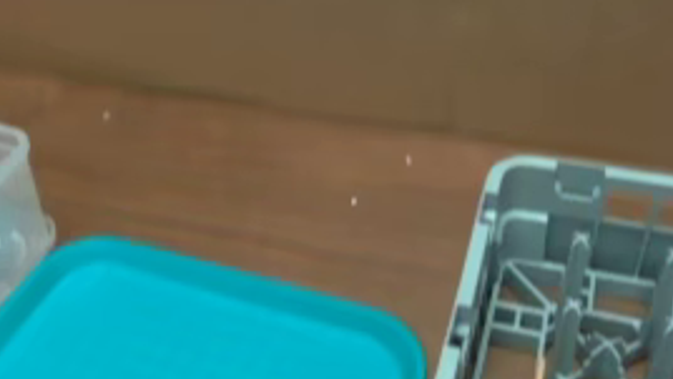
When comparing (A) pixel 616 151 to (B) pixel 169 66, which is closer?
(A) pixel 616 151

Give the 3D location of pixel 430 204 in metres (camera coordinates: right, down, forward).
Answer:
(0.073, 0.012, 0.653)

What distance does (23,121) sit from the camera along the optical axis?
772 mm

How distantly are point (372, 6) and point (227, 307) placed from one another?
0.869 feet

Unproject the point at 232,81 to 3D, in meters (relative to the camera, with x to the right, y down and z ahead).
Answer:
(-0.098, -0.100, 0.757)

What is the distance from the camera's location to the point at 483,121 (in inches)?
27.32

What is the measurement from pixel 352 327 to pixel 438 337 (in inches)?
2.27

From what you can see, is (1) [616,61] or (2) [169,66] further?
(2) [169,66]

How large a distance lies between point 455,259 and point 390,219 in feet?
0.213

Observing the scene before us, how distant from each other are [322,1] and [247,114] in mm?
143

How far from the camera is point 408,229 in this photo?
63.3cm

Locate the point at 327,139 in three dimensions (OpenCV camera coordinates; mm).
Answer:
(-9, -44, 723)

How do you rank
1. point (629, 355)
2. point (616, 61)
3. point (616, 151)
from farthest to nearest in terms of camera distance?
point (616, 151)
point (616, 61)
point (629, 355)

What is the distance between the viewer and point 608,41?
61.1 centimetres

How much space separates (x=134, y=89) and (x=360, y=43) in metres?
0.253

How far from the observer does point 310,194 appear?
2.198 feet

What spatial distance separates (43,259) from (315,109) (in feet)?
0.907

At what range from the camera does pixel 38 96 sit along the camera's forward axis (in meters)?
0.805

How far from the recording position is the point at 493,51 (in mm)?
647

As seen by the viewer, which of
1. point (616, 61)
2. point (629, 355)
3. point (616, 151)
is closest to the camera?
point (629, 355)

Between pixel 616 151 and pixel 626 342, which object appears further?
pixel 616 151

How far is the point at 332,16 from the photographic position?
674 millimetres

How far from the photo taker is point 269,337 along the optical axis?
0.558 meters
